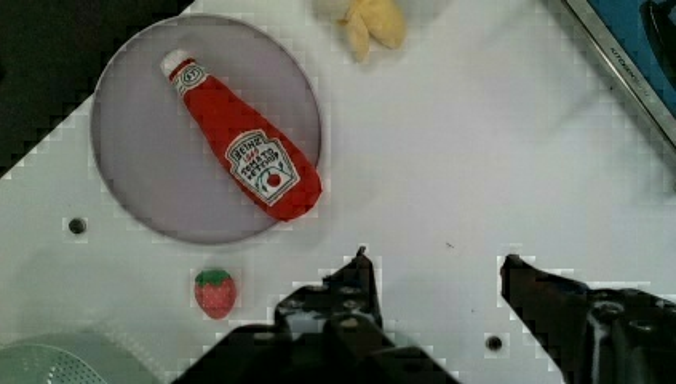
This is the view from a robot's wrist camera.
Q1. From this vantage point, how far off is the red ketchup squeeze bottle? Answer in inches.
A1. Maybe 18.7 inches.

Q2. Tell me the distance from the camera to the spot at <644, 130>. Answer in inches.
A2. The depth is 21.8 inches.

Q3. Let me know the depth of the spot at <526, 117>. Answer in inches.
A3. Maybe 21.8 inches.

